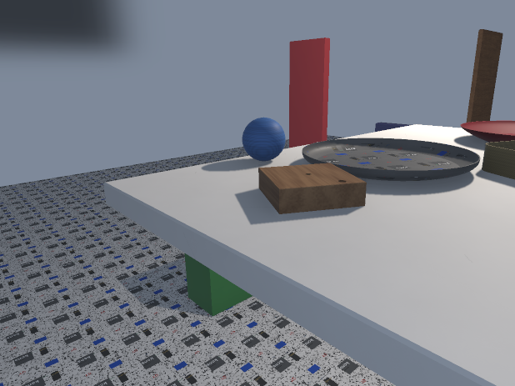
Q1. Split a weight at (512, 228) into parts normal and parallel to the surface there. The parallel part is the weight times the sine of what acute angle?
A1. 0 deg.

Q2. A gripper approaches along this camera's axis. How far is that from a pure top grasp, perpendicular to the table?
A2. 73 deg.

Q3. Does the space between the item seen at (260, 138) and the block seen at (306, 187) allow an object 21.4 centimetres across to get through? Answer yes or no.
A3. No.

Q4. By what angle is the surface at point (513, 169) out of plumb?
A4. 0 deg.

